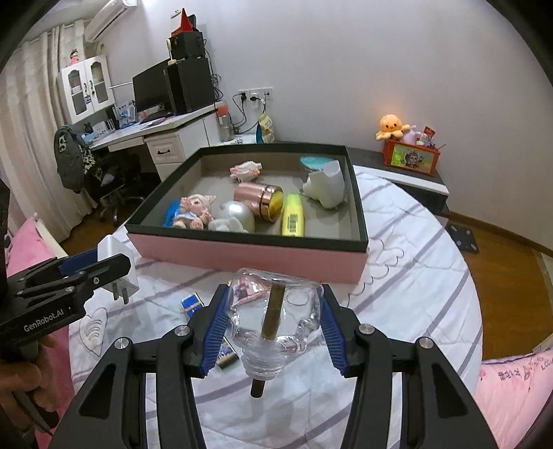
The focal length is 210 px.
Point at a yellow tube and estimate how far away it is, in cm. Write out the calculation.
Pixel: (292, 217)
Edges: (283, 214), (304, 215)
Apparent size = sqrt((304 - 283)^2 + (215 - 214)^2) = 21 px
Actual size: about 2.6 cm
Distance from the camera = focal length * actual size / apparent size = 210 * 2.6 / 21 = 26.0 cm
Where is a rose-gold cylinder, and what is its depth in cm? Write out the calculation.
Pixel: (256, 195)
Edges: (254, 215), (261, 183)
Apparent size = sqrt((261 - 254)^2 + (215 - 183)^2) = 33 px
Actual size: about 4.0 cm
Distance from the camera = focal length * actual size / apparent size = 210 * 4.0 / 33 = 25.5 cm
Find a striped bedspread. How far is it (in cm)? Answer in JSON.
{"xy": [415, 289], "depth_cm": 18.3}
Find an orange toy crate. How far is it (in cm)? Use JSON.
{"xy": [413, 158], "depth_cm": 92.5}
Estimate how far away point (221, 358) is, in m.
0.152
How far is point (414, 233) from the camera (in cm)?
23.7
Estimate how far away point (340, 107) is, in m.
1.081
